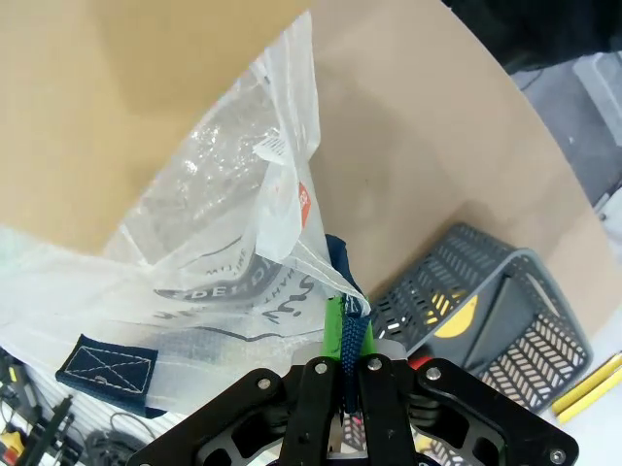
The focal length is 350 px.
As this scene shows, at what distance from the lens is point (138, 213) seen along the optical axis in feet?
1.172

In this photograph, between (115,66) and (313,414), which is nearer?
(313,414)

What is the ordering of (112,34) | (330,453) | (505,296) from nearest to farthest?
(330,453) → (112,34) → (505,296)

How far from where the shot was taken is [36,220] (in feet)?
1.150

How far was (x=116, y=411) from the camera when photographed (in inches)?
20.30

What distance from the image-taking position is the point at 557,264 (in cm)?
42.1

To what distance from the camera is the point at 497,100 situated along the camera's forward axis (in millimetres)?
348

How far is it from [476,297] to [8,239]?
24.85 inches

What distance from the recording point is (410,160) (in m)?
0.366

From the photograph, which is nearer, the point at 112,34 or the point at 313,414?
the point at 313,414

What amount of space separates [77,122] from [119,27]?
0.384 ft

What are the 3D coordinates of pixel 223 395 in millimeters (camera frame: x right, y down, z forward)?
(-25, 45, 92)

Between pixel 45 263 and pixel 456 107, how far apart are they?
53.5 cm

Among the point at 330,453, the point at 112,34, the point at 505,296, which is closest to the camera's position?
the point at 330,453

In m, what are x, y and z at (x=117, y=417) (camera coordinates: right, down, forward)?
(-0.357, 0.328, 0.520)

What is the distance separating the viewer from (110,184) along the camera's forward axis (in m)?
0.349

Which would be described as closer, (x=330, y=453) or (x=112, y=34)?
(x=330, y=453)

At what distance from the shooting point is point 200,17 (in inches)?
11.97

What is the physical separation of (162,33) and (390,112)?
0.845ft

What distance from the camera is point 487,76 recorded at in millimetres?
339

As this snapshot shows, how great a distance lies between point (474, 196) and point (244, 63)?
296 mm

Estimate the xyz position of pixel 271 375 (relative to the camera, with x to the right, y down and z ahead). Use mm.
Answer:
(-12, 41, 100)

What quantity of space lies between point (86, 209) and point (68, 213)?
0.028 meters
